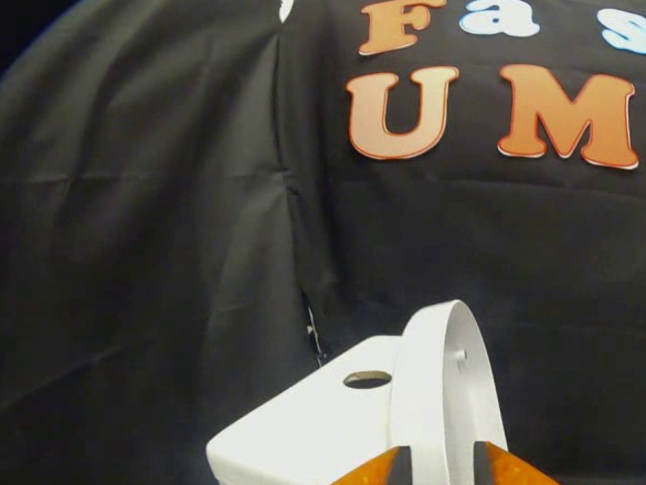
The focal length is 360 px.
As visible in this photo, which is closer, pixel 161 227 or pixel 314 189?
pixel 161 227

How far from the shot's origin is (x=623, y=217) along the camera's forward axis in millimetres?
661

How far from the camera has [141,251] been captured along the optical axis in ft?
2.730

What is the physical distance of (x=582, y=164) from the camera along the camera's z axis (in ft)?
2.349

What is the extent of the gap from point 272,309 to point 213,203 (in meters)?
0.400

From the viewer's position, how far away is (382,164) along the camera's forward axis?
102.8 centimetres

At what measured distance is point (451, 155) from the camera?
903 mm

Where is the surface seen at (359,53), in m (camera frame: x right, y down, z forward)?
(0.054, -0.752, 1.100)

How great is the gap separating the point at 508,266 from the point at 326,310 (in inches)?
23.54

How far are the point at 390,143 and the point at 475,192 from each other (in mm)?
306

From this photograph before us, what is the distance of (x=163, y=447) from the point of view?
0.758 metres

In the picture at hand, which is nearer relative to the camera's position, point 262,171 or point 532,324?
point 532,324

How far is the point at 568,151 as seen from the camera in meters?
0.734

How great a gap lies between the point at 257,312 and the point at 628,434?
1.190m

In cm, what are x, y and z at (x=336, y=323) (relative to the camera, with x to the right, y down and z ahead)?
(3.7, 29.7, 115.5)

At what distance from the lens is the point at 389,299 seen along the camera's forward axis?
3.326 feet

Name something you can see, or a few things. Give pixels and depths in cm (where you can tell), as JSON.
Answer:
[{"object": "tank", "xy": [307, 435]}, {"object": "black cloth wall", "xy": [616, 313], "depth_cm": 65.8}, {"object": "white toilet lid", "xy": [445, 389]}]

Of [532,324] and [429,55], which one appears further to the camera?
[429,55]
